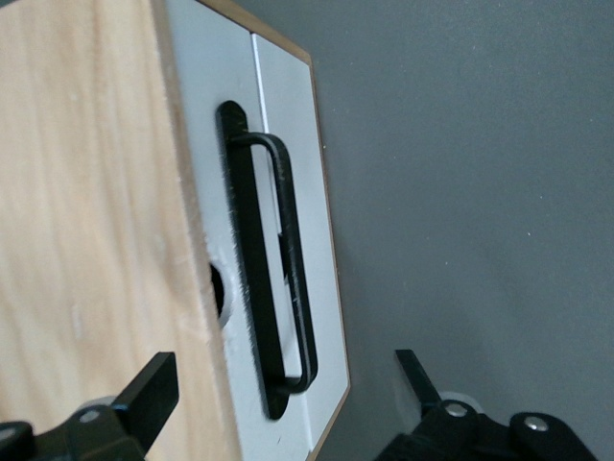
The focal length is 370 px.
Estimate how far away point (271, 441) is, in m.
0.25
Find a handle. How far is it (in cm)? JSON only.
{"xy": [280, 384], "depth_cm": 25.2}
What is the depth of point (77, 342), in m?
0.24
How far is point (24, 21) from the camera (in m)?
0.20
